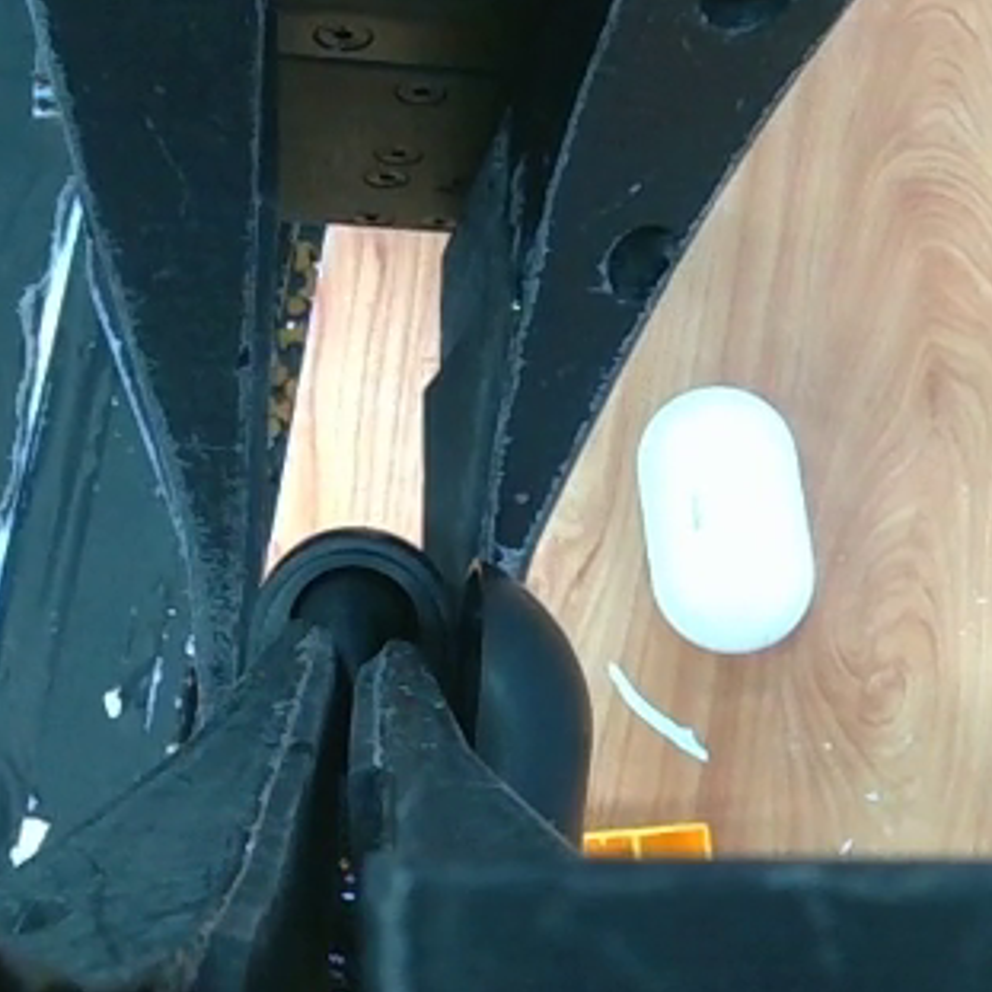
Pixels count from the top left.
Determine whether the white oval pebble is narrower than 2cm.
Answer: no
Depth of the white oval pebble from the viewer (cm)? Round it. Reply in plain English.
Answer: Measured from the camera, the white oval pebble is 34cm away.
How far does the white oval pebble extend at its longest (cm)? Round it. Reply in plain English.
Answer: The maximum extent of the white oval pebble is roughly 7cm.
